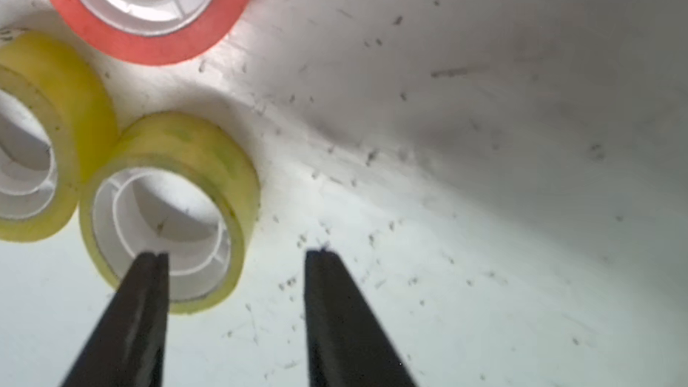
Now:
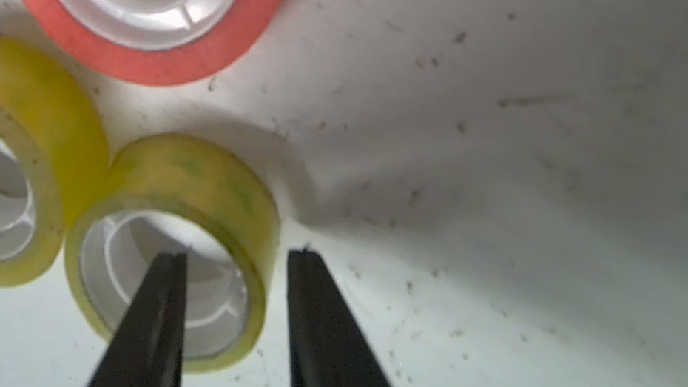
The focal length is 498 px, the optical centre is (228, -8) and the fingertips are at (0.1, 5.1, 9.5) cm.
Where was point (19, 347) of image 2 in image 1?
[38, 310]
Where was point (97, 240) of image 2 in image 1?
[106, 200]
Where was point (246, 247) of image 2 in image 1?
[228, 198]
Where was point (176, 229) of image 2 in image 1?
[171, 190]
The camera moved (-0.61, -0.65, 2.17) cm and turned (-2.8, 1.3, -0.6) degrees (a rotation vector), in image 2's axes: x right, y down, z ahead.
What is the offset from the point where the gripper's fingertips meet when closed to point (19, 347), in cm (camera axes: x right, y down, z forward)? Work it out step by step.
In image 1: (38, 310)
Lens distortion: small
Without the rotation = (38, 310) rotated by (2.8, -1.3, 0.6) degrees = (28, 277)
Parallax in y = 277 − 347 = -70 px
Pixels from centre = 277 − (-8) = 285 px
Depth = (focal length × move down − pixels from centre × move ahead) ÷ parallax = (498 × (-0.65) − 285 × 2.17) ÷ (-70) = (-323.7 − 618.45) ÷ (-70) = -942.15 ÷ (-70) = 13.5 cm
Right of the camera ≈ -5.7 cm
Down from the camera ≈ 9.0 cm
From the fingertips = (right, down, depth) − fingertips = (-5.7, 9.0, 13.5) − (0.1, 5.1, 9.5) = (-5.8, 3.9, 4.0) cm
Between the fingers? no
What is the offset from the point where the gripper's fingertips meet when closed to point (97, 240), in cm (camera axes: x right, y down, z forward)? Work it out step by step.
In image 1: (106, 200)
Lens distortion: small
Without the rotation = (106, 200) rotated by (2.8, -1.3, 0.6) degrees = (94, 172)
Parallax in y = 172 − 240 = -68 px
Pixels from centre = 172 − (-8) = 180 px
Depth = (focal length × move down − pixels from centre × move ahead) ÷ parallax = (498 × (-0.65) − 180 × 2.17) ÷ (-68) = (-323.7 − 390.6) ÷ (-68) = -714.3 ÷ (-68) = 10.5 cm
Right of the camera ≈ -2.8 cm
Down from the camera ≈ 4.9 cm
From the fingertips = (right, down, depth) − fingertips = (-2.8, 4.9, 10.5) − (0.1, 5.1, 9.5) = (-2.9, -0.2, 1.0) cm
Between the fingers? maybe
